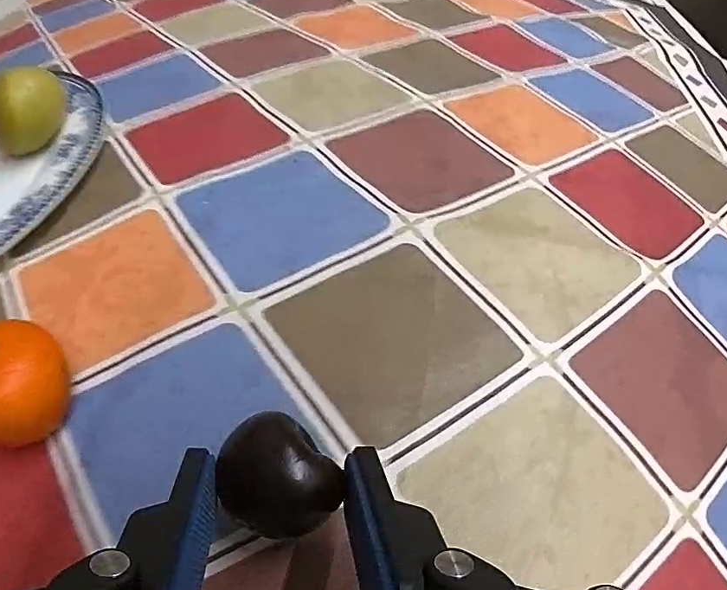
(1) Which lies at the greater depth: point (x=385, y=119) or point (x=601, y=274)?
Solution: point (x=385, y=119)
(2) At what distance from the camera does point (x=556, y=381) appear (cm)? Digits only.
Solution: 17.0
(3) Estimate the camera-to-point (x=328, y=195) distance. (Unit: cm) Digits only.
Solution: 22.2
